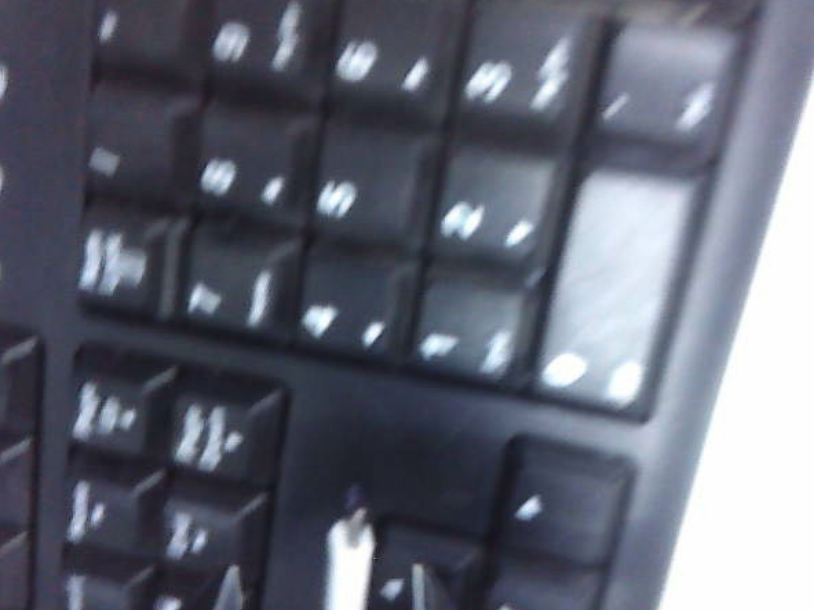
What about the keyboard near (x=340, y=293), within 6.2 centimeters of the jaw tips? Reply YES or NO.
YES
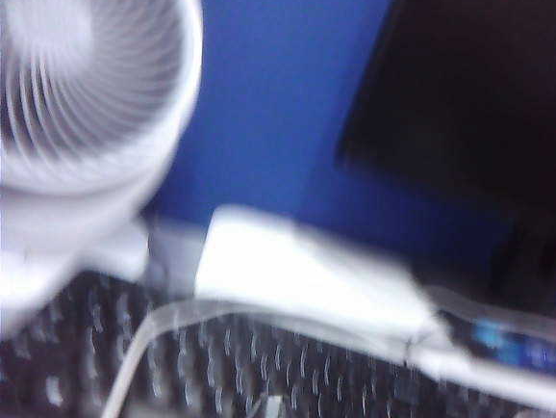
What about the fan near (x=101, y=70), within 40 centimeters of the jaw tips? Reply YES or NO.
YES
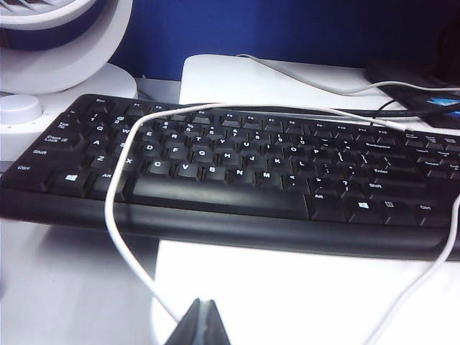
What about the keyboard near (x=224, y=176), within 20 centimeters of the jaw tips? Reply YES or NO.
YES
